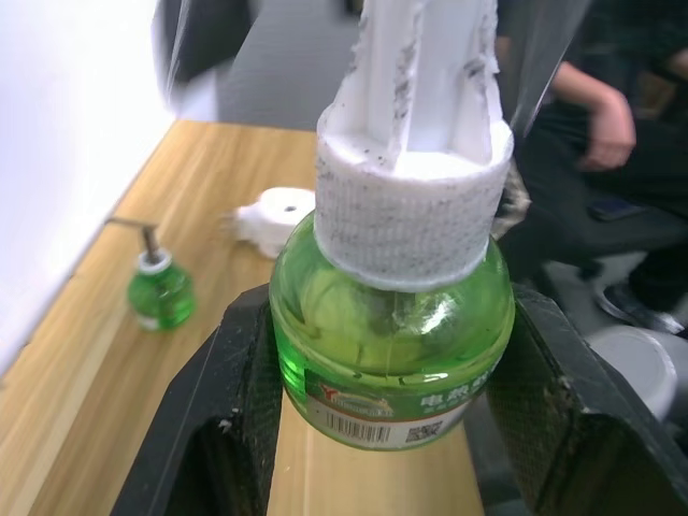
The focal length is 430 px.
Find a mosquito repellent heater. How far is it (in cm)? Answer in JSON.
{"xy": [271, 218], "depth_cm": 35.5}
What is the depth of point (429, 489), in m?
0.234
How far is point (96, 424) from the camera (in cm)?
24.7
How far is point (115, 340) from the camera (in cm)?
29.0
